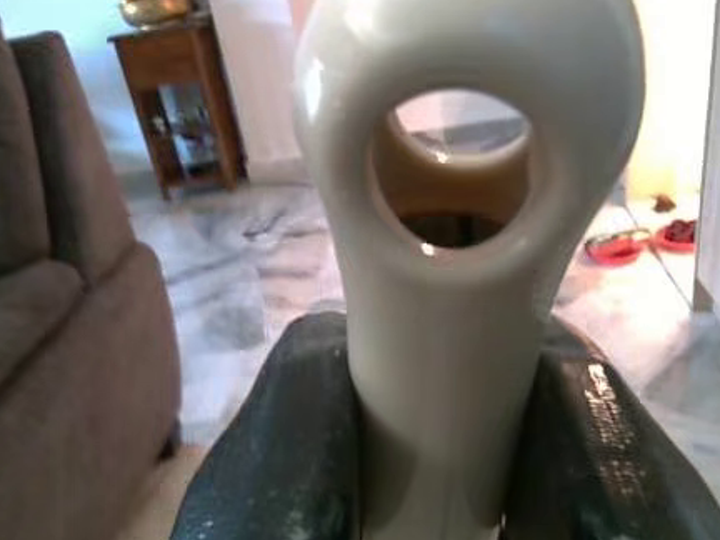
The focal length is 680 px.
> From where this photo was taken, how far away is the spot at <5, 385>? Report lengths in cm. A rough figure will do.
83 centimeters
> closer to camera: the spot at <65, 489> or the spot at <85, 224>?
The spot at <65, 489>
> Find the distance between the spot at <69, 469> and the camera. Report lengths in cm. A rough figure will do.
90 centimeters
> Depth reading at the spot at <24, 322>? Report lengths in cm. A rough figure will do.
86 centimeters
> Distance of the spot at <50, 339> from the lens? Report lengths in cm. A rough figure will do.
90 centimeters
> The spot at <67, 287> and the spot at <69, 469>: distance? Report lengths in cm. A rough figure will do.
25 centimeters
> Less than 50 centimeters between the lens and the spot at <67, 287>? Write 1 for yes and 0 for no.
0
